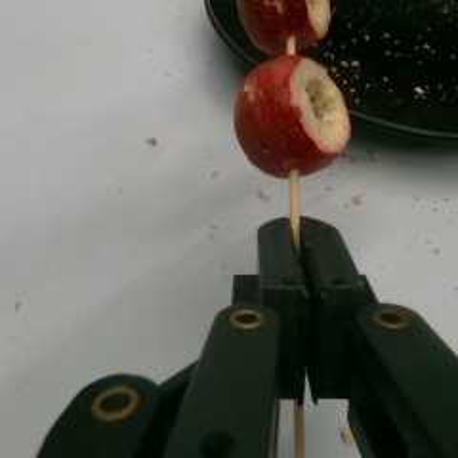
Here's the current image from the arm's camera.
* **the red cored fruit at column 292, row 121 physical width (cm):** 2.4
